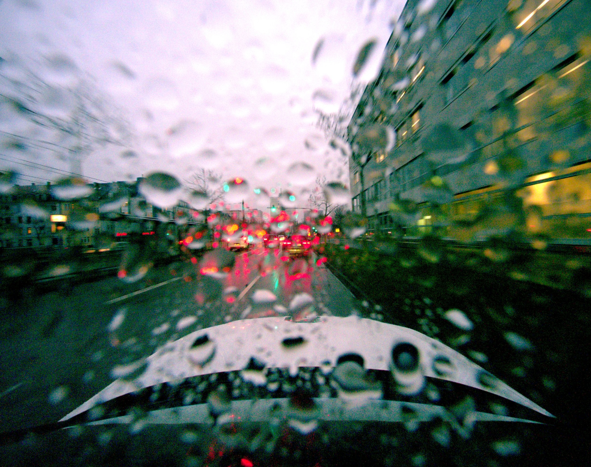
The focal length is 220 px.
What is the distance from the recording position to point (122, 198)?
6159cm

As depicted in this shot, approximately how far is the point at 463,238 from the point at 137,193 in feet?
252

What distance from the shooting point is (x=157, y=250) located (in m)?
13.3

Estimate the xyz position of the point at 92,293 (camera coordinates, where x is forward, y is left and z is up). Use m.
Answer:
(6.05, 5.68, -1.66)

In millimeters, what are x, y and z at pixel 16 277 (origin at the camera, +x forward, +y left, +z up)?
(6632, 8476, -1330)

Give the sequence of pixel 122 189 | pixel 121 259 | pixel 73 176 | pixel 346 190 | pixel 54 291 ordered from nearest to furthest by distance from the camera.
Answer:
pixel 54 291
pixel 73 176
pixel 121 259
pixel 346 190
pixel 122 189

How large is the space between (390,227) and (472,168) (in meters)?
11.4

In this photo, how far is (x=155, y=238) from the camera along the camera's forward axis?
13.1 m

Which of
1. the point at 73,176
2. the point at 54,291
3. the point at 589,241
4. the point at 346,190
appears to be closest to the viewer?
the point at 54,291

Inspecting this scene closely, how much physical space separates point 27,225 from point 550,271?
101516 mm

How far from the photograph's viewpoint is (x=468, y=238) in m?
12.5

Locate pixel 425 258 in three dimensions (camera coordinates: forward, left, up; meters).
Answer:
(8.26, -4.71, -0.98)

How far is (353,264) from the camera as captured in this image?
29.2ft

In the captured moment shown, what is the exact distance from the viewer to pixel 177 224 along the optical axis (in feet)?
51.1

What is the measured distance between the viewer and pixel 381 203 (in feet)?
80.2

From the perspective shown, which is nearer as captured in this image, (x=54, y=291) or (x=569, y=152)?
(x=54, y=291)

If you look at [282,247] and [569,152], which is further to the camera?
[282,247]

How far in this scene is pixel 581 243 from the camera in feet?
24.8

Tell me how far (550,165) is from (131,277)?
1640 centimetres

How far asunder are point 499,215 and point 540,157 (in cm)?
297

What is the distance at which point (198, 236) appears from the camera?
1967cm

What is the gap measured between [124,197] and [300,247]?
7001 centimetres

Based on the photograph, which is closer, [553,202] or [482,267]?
[482,267]
